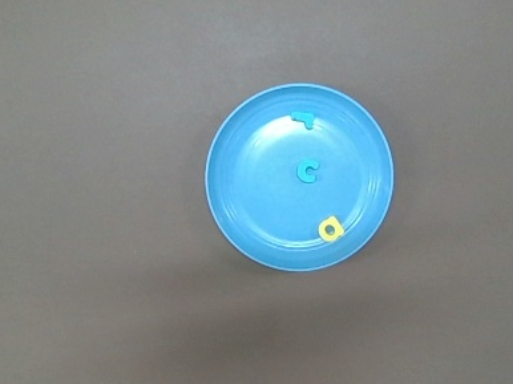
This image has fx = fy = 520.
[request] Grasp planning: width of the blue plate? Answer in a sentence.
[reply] My estimate is 19.7 cm.
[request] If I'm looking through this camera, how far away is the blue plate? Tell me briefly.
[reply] Approximately 55.6 cm.
